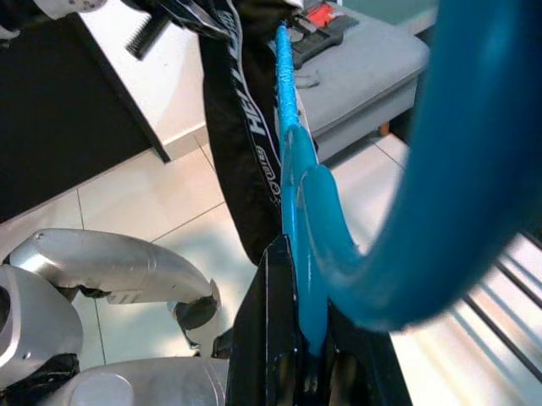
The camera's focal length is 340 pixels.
What's nearer the camera in this picture, point (119, 374) or point (364, 343)? Answer: I'd say point (364, 343).
How far from the camera would you say point (439, 197) is, in millimetres? No need to be exact. Answer: Its depth is about 58 mm.
From the camera, how far is point (522, 324), in millimetres? No need to be exact. Answer: I'd say 788 mm.
quick q: point (517, 330) under 480 mm from the cam? Answer: no
Is point (512, 309) more distant from the camera than 500 mm? Answer: yes
how about point (457, 383), is it farther than 300 mm from the camera Answer: yes
